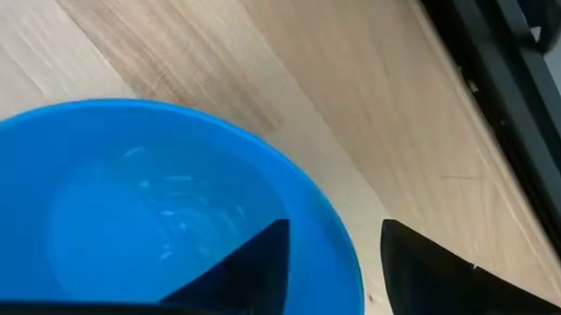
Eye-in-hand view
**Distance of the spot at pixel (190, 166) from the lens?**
about 12.0 cm

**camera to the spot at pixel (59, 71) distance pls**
about 11.9 cm

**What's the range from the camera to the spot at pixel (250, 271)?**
about 7.0 cm

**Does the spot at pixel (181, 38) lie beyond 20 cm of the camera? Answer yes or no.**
no

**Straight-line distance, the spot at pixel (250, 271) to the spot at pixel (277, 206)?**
about 5.3 cm

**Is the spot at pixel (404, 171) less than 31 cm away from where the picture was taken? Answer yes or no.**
yes

